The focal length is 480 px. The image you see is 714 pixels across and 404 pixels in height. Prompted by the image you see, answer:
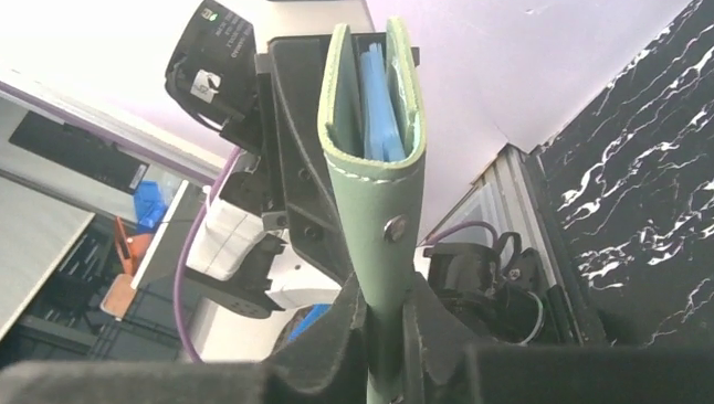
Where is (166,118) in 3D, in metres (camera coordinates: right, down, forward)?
(-0.285, -0.125, 0.748)

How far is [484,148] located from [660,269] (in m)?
0.377

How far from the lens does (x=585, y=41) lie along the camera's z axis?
0.627 meters

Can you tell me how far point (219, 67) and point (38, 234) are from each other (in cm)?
316.6

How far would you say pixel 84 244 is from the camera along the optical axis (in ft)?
9.433

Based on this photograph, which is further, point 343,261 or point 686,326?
point 686,326

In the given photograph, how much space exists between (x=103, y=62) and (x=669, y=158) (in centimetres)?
72.4

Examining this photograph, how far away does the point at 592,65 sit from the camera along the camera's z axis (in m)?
0.640

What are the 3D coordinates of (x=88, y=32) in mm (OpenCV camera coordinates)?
(-356, -226, 672)

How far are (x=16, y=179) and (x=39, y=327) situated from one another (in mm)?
941

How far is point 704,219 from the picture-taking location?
1.307 ft

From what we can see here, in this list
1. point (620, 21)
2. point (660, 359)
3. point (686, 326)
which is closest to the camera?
point (660, 359)

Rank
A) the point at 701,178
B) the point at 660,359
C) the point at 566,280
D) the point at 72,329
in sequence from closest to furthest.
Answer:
the point at 660,359 → the point at 701,178 → the point at 566,280 → the point at 72,329

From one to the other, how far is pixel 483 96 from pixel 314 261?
0.542 meters

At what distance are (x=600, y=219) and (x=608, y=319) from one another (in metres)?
0.121

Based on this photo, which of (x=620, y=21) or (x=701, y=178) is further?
(x=620, y=21)

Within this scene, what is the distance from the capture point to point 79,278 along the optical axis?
2.779 m

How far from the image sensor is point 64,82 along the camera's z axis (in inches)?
28.45

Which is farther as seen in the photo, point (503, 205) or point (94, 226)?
point (94, 226)

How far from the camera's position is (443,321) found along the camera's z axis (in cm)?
9.6

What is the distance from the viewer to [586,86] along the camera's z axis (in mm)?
647

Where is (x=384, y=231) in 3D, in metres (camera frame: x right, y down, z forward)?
(0.005, 0.006, 0.094)

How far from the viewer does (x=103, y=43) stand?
68.0 cm
